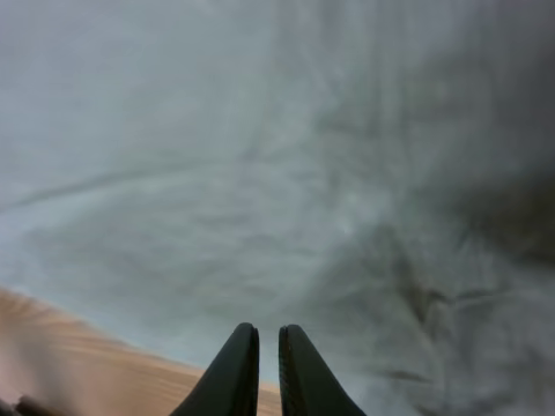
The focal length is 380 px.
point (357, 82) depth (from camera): 5 in
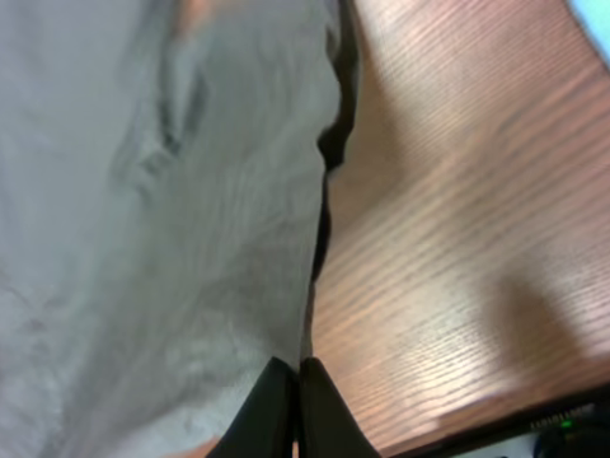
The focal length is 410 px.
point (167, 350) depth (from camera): 16 in
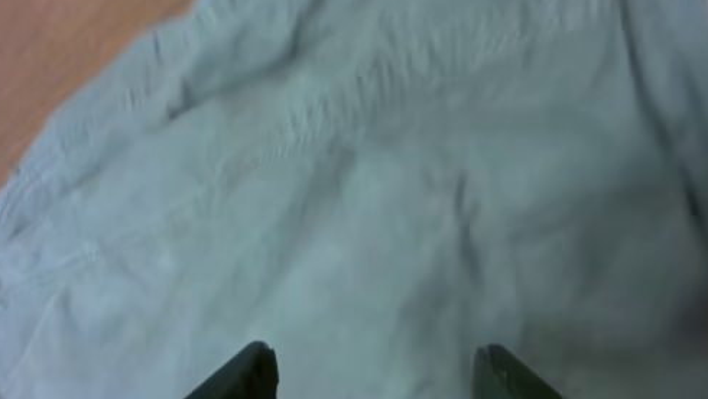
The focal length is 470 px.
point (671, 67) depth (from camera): 4 in
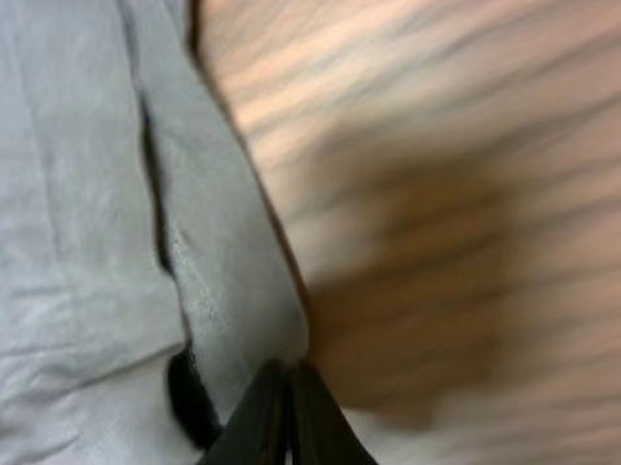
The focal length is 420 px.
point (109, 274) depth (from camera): 4 in
